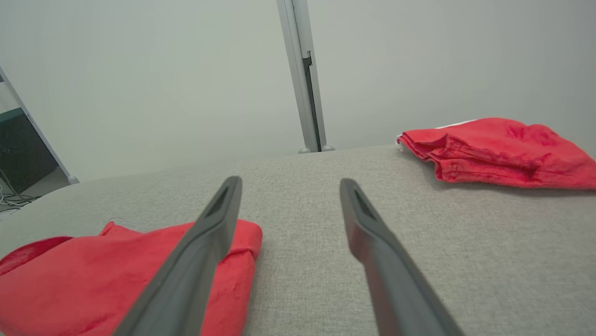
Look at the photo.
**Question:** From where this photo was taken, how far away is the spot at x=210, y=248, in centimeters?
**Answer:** approximately 7.5cm

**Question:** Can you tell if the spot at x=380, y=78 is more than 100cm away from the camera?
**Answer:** no

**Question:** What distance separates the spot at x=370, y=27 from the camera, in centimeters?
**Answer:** approximately 57.9cm

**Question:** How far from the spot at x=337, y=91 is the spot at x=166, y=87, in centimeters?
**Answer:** approximately 49.9cm

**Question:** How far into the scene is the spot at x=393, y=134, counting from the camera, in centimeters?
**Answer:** approximately 69.9cm

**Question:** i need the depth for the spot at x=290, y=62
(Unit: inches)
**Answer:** approximately 25.5in

